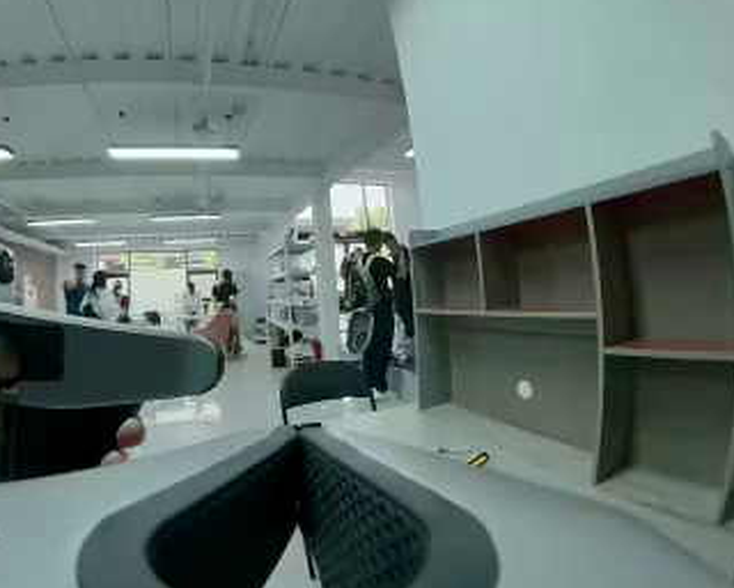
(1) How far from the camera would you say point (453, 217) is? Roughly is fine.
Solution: Maybe 117 centimeters.
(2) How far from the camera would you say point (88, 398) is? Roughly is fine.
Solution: Point (88, 398) sits about 9 centimeters away.
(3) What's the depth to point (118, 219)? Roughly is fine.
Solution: 413 centimeters or so.
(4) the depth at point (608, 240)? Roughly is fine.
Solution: 64 centimeters, roughly.
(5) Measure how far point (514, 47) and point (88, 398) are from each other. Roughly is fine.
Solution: About 116 centimeters.
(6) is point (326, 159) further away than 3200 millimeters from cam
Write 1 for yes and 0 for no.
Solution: 1
